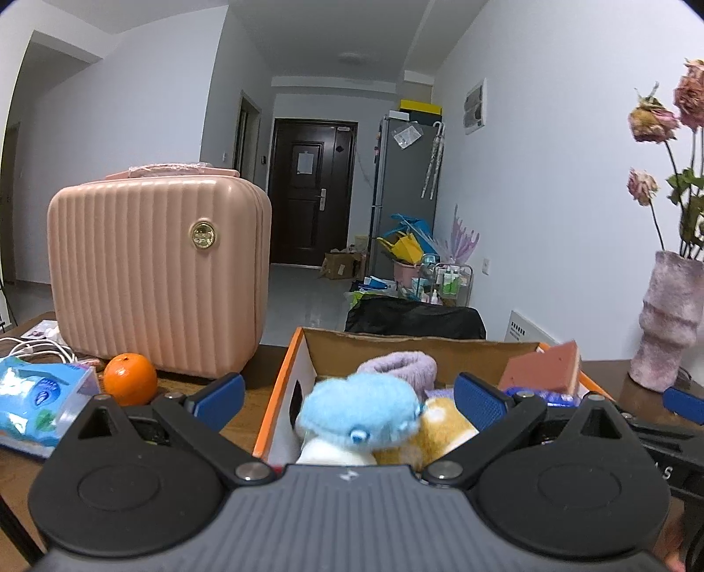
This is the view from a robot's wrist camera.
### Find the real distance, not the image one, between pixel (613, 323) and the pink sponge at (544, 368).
I'd say 69.7 cm.

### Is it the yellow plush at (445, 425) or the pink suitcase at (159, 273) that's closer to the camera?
That would be the yellow plush.

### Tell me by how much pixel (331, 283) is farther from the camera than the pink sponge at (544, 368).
I'd say 364.2 cm.

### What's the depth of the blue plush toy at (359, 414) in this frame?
Looks like 20.4 cm.

